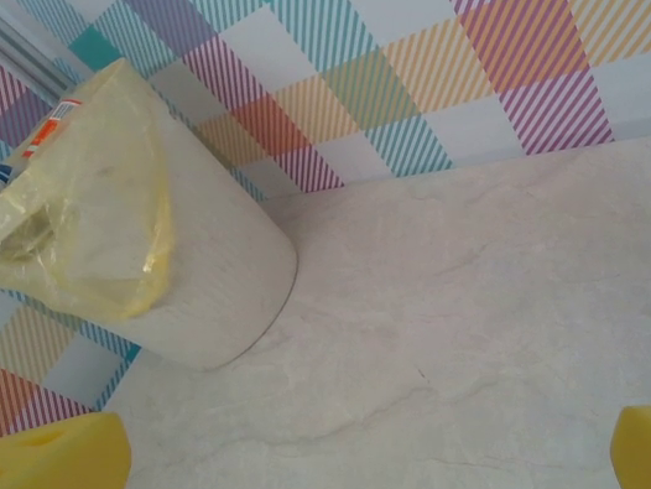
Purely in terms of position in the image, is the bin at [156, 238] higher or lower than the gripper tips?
higher
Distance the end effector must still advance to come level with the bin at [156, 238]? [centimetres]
approximately 35.2 cm
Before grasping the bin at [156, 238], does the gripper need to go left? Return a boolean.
true
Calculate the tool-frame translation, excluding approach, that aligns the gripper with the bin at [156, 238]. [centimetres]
left: 19.8 cm; down: 12.1 cm
